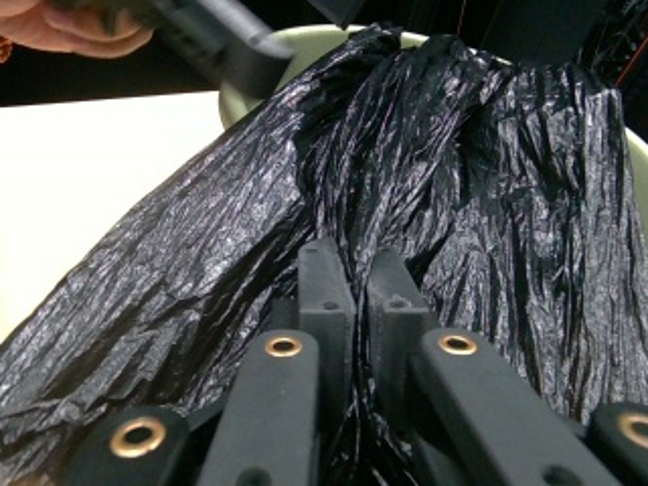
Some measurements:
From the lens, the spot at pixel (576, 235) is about 5.3 inches away.
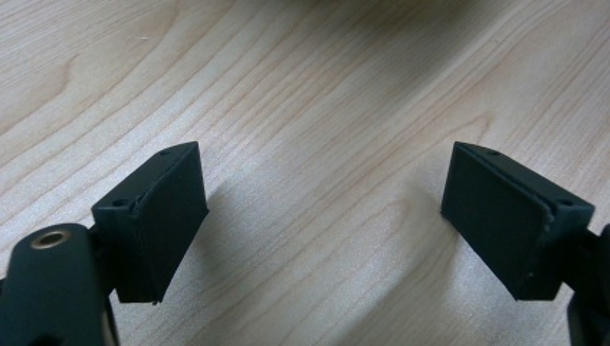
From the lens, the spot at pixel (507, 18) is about 5.5 inches away.
